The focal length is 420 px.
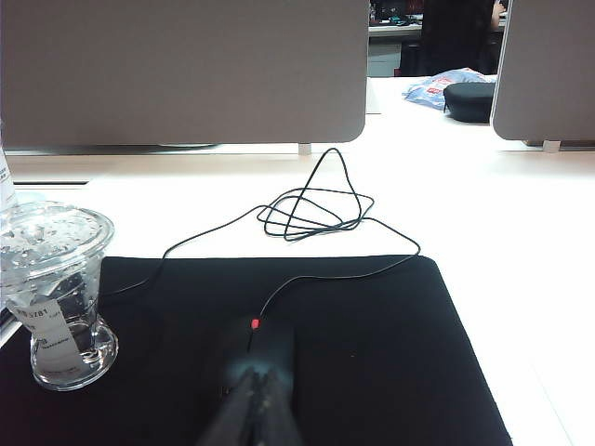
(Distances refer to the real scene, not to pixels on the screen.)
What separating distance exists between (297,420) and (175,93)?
575 mm

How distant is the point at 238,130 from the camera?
2.329 ft

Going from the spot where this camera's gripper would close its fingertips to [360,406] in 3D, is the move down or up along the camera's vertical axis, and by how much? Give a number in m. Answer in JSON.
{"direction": "down", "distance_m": 0.081}

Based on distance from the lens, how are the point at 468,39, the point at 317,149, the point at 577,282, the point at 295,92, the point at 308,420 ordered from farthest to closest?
the point at 468,39 → the point at 317,149 → the point at 295,92 → the point at 577,282 → the point at 308,420

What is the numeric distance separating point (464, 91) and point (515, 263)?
0.571 metres

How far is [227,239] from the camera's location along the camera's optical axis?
47.5 cm

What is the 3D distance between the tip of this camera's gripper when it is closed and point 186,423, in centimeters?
20.2

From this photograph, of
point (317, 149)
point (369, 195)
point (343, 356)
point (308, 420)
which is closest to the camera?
point (308, 420)

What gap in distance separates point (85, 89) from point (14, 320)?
465mm

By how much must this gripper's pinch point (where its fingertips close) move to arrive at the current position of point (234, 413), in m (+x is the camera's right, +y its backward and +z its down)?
(-0.004, 0.014, 0.000)

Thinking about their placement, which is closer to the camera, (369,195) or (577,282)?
(577,282)

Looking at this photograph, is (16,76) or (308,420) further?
(16,76)

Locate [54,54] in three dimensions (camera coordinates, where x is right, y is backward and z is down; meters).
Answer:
(-0.394, -0.672, -0.265)

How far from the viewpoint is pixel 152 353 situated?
31.9 cm

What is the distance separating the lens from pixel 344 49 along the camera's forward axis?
63.3cm

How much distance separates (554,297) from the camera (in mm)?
365

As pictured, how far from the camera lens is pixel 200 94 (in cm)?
68.5

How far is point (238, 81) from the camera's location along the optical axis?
0.669 meters

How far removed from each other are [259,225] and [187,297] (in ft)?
0.488

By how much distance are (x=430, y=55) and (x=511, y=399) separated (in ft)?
10.956

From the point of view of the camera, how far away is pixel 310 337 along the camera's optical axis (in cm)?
32.8

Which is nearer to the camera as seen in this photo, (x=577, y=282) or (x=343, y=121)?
(x=577, y=282)

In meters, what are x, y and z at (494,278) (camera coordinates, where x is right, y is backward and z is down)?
(0.177, -0.393, 0.052)

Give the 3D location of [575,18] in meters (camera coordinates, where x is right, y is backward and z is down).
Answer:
(0.384, -0.594, -0.287)

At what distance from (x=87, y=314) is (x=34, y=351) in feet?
0.128

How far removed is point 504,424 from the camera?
25.8 cm

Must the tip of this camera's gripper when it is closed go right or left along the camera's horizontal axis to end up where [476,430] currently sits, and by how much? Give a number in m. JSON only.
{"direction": "right", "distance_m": 0.113}
